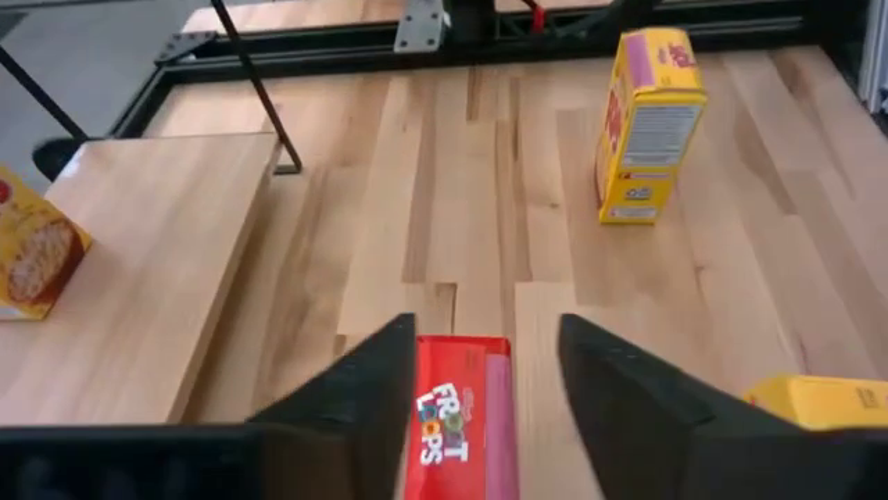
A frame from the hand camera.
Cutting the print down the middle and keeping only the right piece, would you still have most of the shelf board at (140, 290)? no
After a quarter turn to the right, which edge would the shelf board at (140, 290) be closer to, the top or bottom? top
